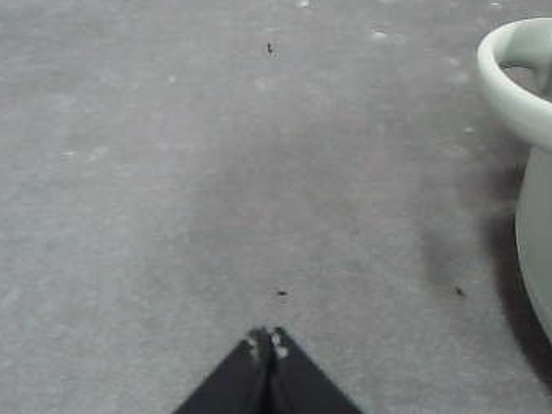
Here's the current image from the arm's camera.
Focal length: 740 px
How do point (405, 281) and point (60, 18) compare, which is closer to the camera? -> point (405, 281)
From point (271, 343), how far is point (38, 85) in inches? -> 15.5 inches
Need depth of point (51, 114) from the camera. I need it in inches. -> 17.3 inches
So which is further, point (43, 203) or point (271, 343)? -> point (43, 203)
please estimate depth for point (362, 129)
I need it in inches. -> 16.2 inches
